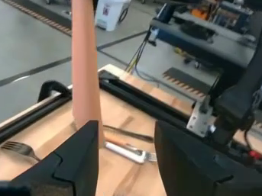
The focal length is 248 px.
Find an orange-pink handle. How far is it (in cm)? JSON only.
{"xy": [85, 47], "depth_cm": 13.9}
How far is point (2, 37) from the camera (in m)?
2.791
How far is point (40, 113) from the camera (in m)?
0.534
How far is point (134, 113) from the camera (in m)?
0.663
